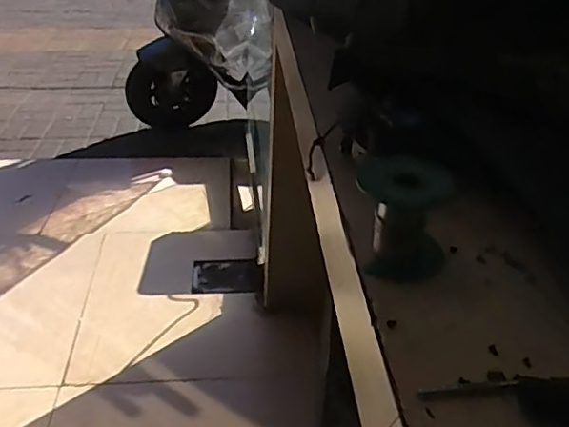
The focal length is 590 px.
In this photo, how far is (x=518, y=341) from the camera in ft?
1.204

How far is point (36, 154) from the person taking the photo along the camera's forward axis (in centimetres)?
209.3

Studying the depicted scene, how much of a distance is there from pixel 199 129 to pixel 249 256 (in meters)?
0.862

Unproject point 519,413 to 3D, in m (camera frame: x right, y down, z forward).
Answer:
(0.130, 0.110, 0.325)

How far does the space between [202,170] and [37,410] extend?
100.0cm

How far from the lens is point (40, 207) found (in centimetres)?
181.7

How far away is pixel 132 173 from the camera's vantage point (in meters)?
1.954

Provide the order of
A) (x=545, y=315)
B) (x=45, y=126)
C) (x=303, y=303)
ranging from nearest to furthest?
(x=545, y=315) → (x=303, y=303) → (x=45, y=126)

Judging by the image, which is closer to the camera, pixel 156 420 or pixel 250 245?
pixel 156 420

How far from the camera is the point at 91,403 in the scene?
3.995 ft

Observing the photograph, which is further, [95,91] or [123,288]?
[95,91]

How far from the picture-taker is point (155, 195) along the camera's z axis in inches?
72.81

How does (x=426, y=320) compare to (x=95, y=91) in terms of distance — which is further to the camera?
(x=95, y=91)

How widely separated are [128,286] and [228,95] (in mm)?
1131

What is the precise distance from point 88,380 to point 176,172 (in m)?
0.864

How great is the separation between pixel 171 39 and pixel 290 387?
121.9cm

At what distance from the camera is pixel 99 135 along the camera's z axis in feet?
7.236

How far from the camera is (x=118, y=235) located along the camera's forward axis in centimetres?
166.5

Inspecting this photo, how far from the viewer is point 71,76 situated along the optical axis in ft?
8.077

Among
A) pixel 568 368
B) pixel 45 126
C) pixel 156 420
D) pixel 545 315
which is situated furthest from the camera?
pixel 45 126

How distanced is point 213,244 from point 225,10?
707 mm

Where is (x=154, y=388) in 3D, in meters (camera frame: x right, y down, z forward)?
(-0.278, 0.375, 1.263)

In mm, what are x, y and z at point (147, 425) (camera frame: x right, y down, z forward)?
(-276, 427, 1185)
